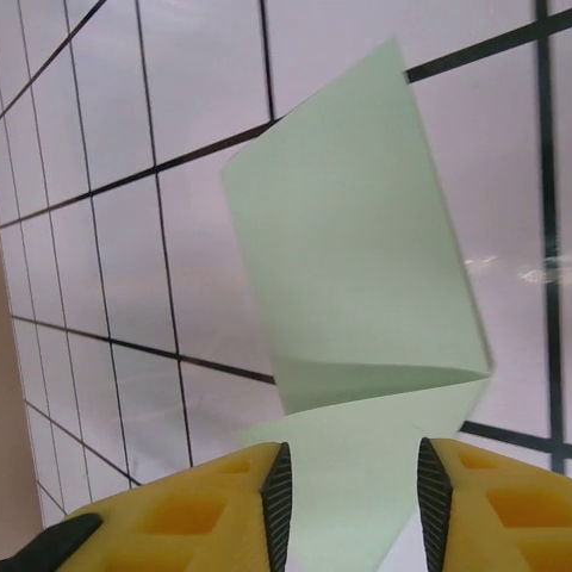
I'm trying to aim at the paper at (x=346, y=240) — tell me the sideways and up/down shift. Use cm. Reply in plain English. The move is 0.2cm to the left and 1.7cm up.
If the hand keeps moving straight where it points, how far until the fingertips are level with the paper at (x=346, y=240) in cm? Reply in plain English. Approximately 8.1cm.
